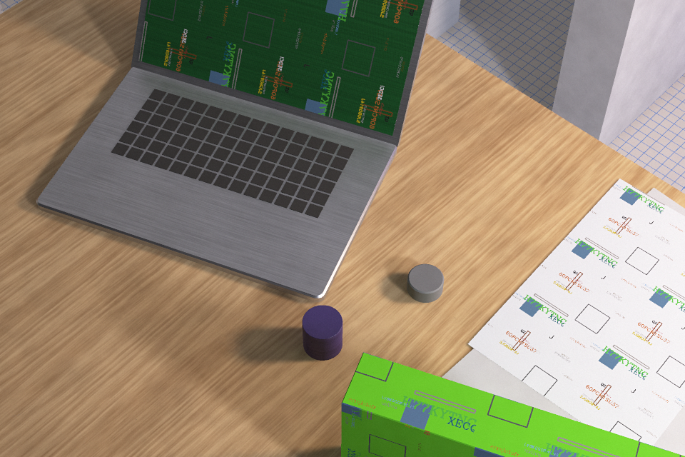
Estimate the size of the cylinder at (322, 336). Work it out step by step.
True span ≈ 5.7 cm
Endpoints: (322, 305), (322, 360)
Apparent span = 360 - 305 = 55 px
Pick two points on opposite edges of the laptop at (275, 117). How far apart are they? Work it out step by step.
True span ≈ 35.4 cm
Endpoints: (130, 69), (393, 157)
Apparent span = sqrt((393 - 130)^2 + (157 - 69)^2) = 277 px
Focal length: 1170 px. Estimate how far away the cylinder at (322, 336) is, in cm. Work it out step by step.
Depth = focal length * true span / apparent span = 1170 * 5.7 / 55 = 121.3 cm
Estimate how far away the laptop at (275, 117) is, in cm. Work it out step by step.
Depth = focal length * true span / apparent span = 1170 * 35.4 / 277 = 149.5 cm
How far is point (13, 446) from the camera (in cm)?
116.0
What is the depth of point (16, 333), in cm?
124.0
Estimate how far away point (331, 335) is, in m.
1.19
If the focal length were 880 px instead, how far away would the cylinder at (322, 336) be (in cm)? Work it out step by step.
Depth = focal length * true span / apparent span = 880 * 5.7 / 55 = 91.2 cm
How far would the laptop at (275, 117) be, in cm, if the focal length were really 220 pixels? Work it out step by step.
Depth = focal length * true span / apparent span = 220 * 35.4 / 277 = 28.1 cm
